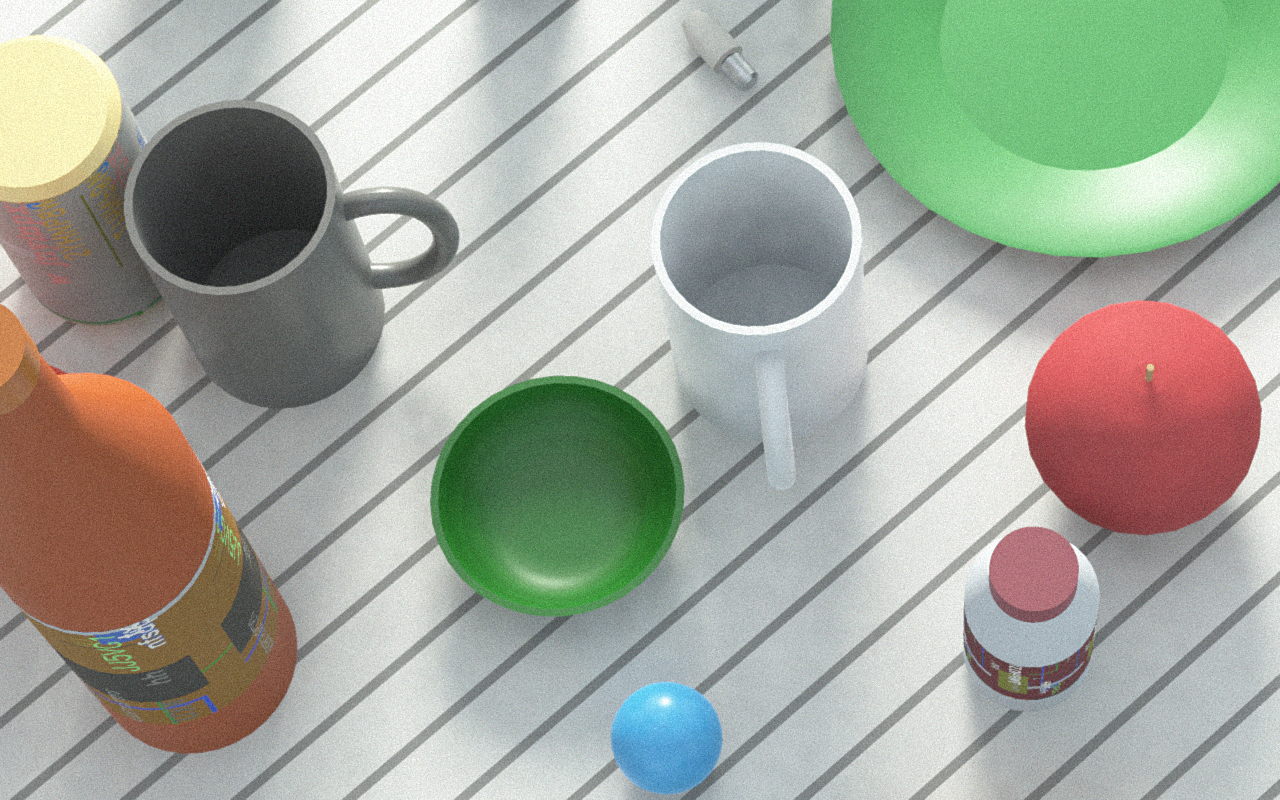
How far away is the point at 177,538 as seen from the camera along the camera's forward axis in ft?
3.409

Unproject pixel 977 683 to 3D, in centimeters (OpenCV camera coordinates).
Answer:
(12.1, 10.2, 118.1)

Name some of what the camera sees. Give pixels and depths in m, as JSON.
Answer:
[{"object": "bowl", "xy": [557, 496], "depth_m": 1.222}, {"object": "can", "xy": [69, 182], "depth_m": 1.157}]

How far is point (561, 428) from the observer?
48.29 inches

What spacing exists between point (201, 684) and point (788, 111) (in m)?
0.328

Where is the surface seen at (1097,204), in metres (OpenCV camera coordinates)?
(0.172, -0.074, 1.239)

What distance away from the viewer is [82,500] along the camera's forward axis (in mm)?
1003

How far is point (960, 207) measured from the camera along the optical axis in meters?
1.237

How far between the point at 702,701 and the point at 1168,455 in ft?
0.605

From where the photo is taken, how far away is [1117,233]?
1.228 m

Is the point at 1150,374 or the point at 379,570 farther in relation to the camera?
the point at 379,570

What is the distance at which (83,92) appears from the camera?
1167 mm

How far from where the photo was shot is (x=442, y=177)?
4.195ft

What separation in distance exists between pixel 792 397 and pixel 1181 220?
0.166 metres

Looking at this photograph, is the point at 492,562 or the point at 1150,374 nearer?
the point at 1150,374

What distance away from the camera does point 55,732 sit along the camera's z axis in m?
1.210

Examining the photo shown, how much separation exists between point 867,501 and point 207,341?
0.249m

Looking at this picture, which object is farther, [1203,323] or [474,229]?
[474,229]
